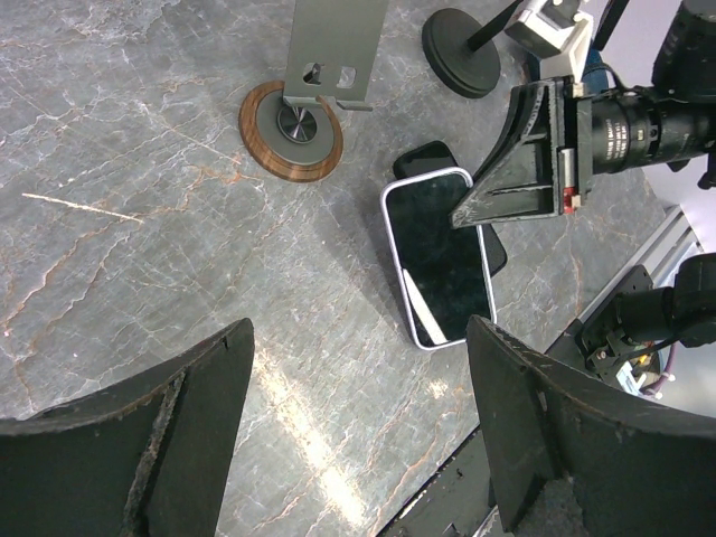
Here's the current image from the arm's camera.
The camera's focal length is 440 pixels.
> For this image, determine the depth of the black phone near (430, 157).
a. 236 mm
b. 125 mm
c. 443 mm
c
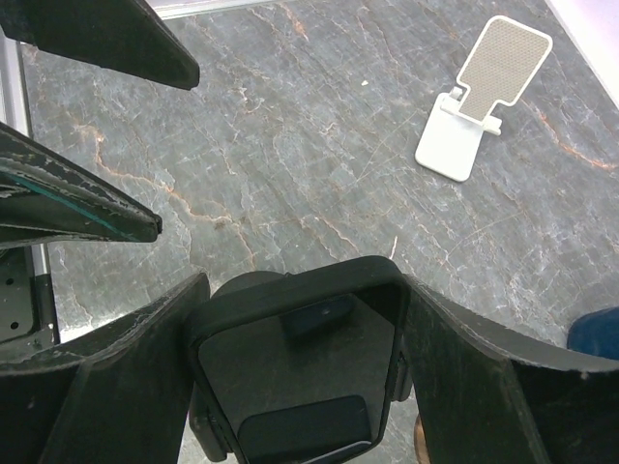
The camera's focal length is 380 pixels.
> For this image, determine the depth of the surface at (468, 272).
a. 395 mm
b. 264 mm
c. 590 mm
a
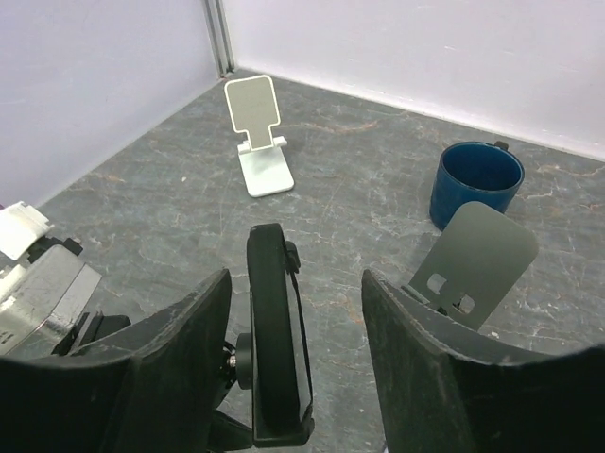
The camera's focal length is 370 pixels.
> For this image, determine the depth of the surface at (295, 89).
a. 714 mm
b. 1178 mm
a
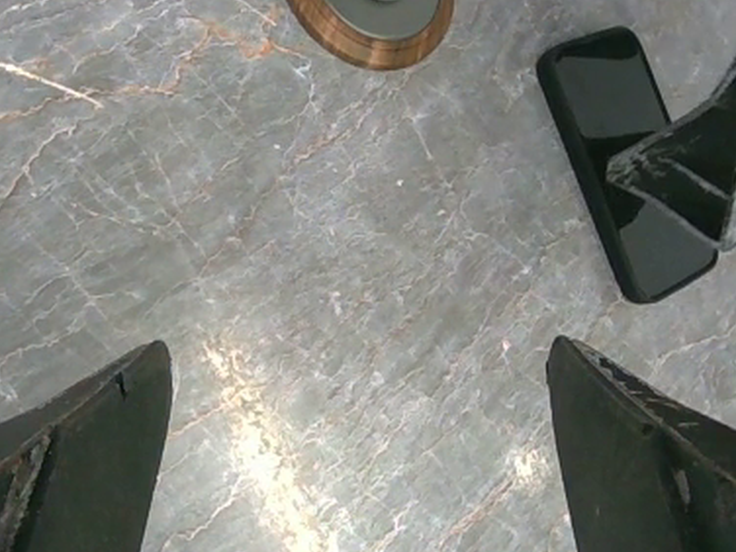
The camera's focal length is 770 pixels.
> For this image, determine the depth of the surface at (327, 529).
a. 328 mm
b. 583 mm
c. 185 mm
a
